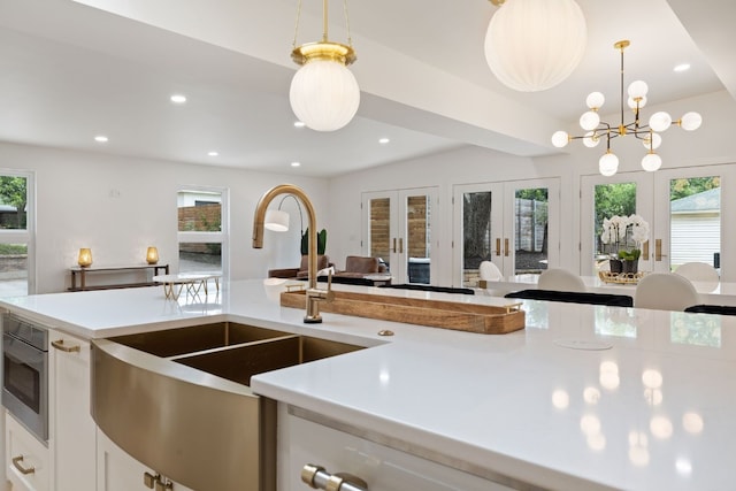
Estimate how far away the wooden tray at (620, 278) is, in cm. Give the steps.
Edges: (598, 275), (641, 278)
True size ≈ 35.4 cm
Size in the image = sqrt((641 - 598)^2 + (278 - 275)^2) = 43 px
Focal length ≈ 470 px
Depth = focal length * true size / size in the image = 470 * 35.4 / 43 = 386.9 cm
